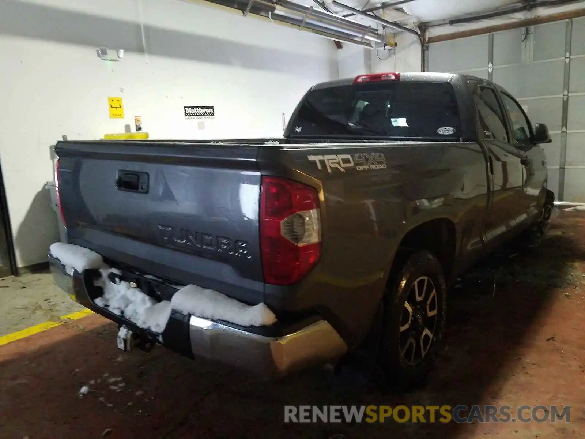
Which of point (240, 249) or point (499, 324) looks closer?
point (240, 249)

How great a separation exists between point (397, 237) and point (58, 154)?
74.5 inches

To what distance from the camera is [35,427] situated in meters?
2.15

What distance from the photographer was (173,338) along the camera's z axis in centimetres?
172

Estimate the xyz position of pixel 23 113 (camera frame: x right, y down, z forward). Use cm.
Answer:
(-295, -116, 471)

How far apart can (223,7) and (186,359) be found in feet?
14.2

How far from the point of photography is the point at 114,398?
7.75 feet

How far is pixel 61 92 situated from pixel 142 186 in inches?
155

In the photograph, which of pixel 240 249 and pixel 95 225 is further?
pixel 95 225

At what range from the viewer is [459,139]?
2.83 metres

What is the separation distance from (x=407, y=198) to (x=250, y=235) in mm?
810

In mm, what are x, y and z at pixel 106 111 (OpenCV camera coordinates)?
(-2353, -1365, 5445)

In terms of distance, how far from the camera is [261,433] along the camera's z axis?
2045mm

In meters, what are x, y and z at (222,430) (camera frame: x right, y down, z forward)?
(-0.34, 1.01, 2.07)

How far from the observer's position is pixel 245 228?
1542 millimetres

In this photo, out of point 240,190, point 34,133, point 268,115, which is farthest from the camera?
point 268,115

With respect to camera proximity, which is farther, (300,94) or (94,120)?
(300,94)

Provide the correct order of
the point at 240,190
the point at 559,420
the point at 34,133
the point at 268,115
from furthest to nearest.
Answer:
the point at 268,115, the point at 34,133, the point at 559,420, the point at 240,190

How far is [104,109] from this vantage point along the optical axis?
17.8ft

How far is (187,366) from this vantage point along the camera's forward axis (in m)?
2.65

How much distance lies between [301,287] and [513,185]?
256 centimetres

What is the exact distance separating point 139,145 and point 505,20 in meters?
7.84

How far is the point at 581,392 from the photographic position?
2283 millimetres
